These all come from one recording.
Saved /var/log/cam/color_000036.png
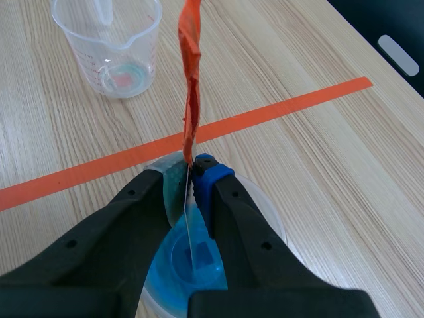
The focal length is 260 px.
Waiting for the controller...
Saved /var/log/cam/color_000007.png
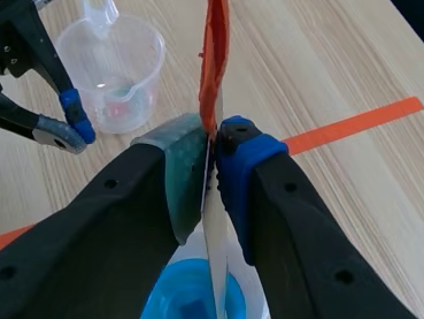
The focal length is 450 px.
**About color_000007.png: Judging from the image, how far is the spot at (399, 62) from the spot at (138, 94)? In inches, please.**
Somewhere around 13.0 inches.

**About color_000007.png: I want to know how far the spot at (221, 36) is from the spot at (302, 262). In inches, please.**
Looks like 2.0 inches.

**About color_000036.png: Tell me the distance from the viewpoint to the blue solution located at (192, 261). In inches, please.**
Estimated at 8.1 inches.

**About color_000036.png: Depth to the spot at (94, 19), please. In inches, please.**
It's about 11.9 inches away.

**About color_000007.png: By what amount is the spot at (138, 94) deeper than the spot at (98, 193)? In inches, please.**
The spot at (138, 94) is farther by 12.0 inches.

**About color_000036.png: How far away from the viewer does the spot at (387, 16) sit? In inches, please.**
Maybe 20.1 inches.

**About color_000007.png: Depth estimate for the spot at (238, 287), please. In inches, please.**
That's 15.0 inches.

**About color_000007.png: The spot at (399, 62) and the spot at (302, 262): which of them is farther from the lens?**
Looks like the spot at (399, 62).

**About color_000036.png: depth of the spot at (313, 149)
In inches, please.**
That's 11.8 inches.

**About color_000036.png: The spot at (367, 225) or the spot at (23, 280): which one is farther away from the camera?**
It's the spot at (367, 225).

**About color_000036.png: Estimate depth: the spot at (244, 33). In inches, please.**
It's 15.0 inches away.

